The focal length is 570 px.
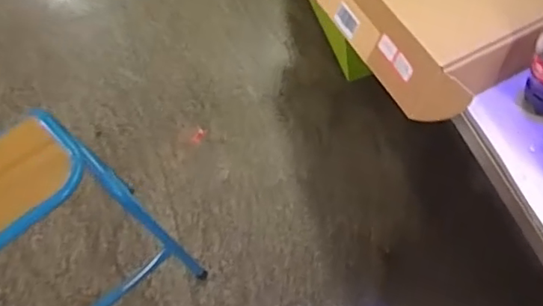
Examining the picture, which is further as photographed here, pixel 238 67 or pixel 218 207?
pixel 238 67

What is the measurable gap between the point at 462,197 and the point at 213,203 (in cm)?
64.3

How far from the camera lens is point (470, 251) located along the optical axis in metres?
1.304

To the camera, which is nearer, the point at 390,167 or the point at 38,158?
the point at 38,158

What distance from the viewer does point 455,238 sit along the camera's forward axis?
132.9 centimetres

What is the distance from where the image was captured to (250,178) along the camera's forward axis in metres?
1.571

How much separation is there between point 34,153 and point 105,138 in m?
0.663

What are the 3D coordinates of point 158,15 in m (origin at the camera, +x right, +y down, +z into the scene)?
(-0.369, -0.466, 1.997)

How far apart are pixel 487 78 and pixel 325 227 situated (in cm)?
81.0

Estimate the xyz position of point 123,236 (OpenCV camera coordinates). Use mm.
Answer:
(-362, 208, 1553)

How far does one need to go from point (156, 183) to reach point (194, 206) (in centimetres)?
13.6

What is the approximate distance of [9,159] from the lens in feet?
3.595

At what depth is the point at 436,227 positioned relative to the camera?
1.359 m

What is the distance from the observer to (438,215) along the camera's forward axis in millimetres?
1364

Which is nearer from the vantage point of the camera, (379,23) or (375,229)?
(379,23)

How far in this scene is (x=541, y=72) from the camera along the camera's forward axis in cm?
62.3

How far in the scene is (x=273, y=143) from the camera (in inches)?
63.09

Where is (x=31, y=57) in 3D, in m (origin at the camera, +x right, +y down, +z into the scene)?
(-0.733, -0.305, 1.939)

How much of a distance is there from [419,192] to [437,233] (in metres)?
0.109

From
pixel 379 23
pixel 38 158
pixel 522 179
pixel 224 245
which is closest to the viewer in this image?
pixel 522 179

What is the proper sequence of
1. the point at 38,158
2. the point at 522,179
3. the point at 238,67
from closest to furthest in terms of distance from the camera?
the point at 522,179
the point at 38,158
the point at 238,67

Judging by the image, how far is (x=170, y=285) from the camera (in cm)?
147.0

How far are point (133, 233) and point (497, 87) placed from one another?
1092mm
